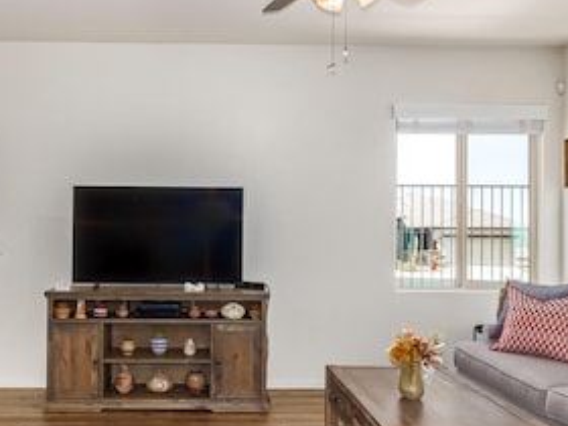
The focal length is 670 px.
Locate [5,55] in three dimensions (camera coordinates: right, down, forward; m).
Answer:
(-2.10, -1.18, 4.82)

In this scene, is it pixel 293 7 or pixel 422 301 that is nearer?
pixel 293 7

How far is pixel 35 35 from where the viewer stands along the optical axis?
15.4ft

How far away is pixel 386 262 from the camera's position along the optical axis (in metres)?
5.21

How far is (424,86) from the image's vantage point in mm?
5284

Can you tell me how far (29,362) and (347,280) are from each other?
8.12 feet

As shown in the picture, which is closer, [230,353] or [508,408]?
[508,408]

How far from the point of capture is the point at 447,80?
5316 millimetres

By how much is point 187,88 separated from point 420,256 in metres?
2.23

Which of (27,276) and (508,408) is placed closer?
(508,408)

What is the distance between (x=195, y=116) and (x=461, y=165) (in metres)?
2.10

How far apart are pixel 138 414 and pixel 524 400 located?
7.52 feet

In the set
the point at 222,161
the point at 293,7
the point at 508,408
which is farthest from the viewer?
the point at 222,161

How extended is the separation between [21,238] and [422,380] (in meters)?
3.12

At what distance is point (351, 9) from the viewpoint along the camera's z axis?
429cm

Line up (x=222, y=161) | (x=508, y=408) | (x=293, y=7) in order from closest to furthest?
1. (x=508, y=408)
2. (x=293, y=7)
3. (x=222, y=161)

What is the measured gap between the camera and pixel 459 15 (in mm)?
4495

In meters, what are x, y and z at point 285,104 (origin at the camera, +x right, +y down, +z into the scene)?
(-0.01, -0.83, 5.12)

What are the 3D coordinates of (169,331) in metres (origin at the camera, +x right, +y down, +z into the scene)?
(-0.85, 0.87, 4.80)

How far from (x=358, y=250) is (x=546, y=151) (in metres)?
1.66

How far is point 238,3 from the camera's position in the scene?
4.13m

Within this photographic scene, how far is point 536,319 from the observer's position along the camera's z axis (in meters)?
4.21

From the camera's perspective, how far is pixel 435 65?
5.30 meters
